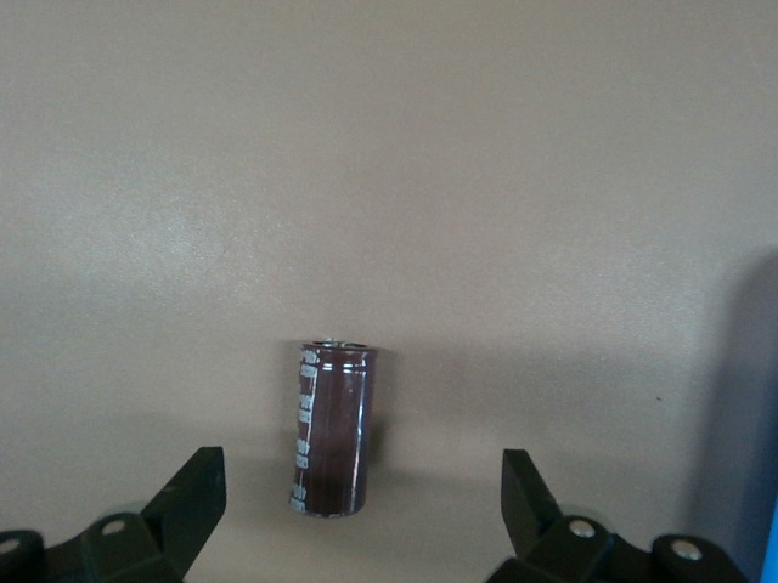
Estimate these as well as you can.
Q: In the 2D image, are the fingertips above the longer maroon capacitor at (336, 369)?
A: no
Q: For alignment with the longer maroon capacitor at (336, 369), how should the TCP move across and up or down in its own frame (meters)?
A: left: 0.010m, up: 0.035m
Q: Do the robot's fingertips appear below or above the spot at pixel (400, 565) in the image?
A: above
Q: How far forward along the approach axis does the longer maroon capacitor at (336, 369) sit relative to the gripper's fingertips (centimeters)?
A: 0.8cm
